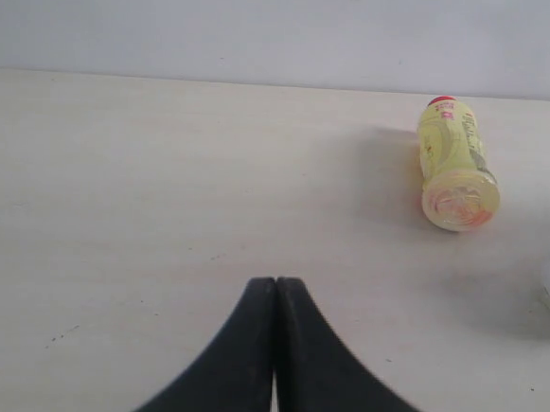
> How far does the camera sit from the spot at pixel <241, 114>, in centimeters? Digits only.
56.7
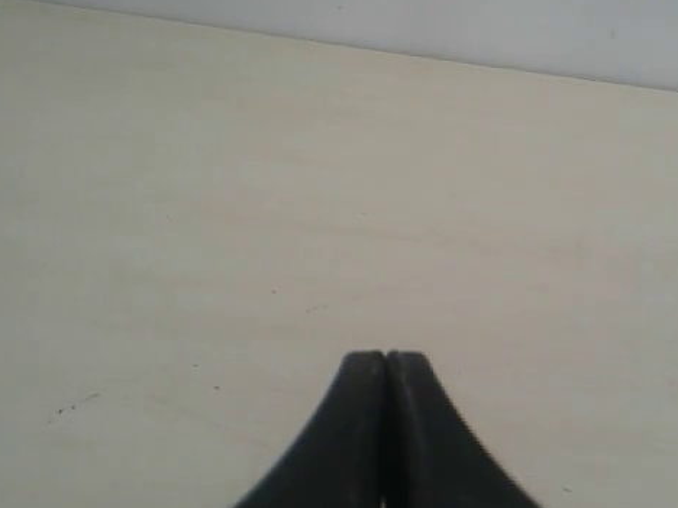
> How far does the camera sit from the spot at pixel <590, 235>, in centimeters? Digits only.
44.5
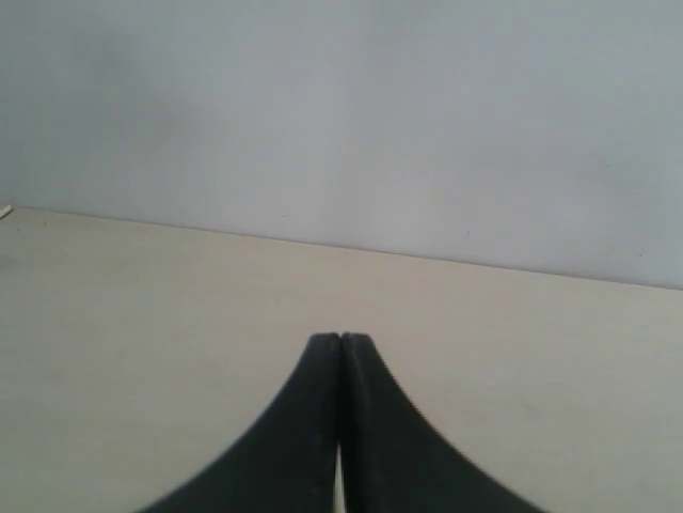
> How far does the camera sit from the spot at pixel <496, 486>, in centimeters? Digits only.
6.4
